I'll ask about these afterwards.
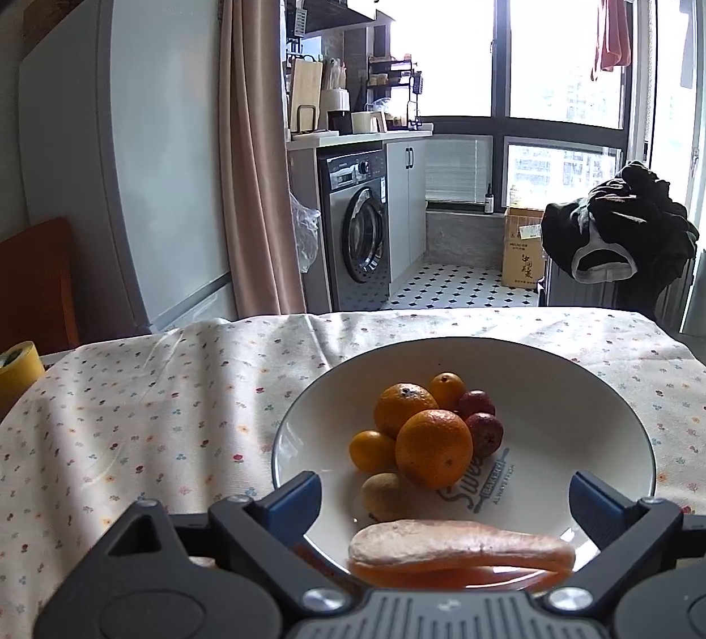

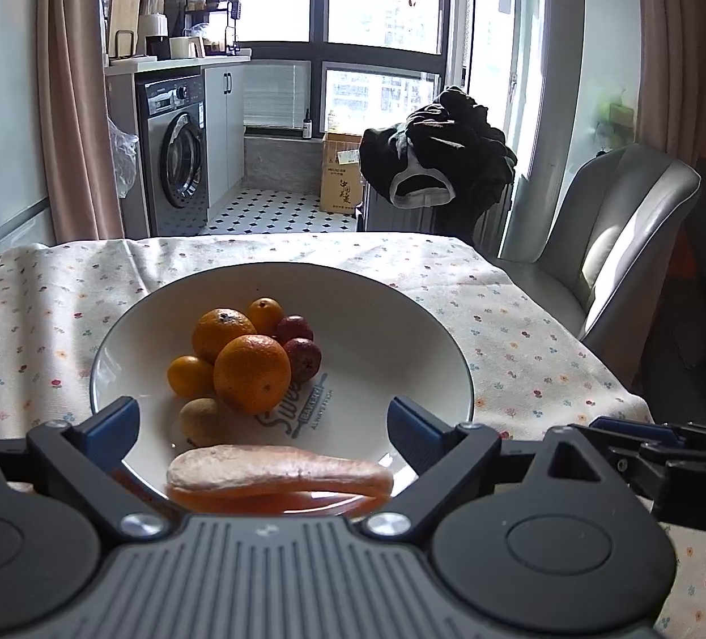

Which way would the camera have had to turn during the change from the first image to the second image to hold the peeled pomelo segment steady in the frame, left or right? Left.
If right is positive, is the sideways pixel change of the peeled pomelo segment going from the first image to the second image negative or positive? Negative.
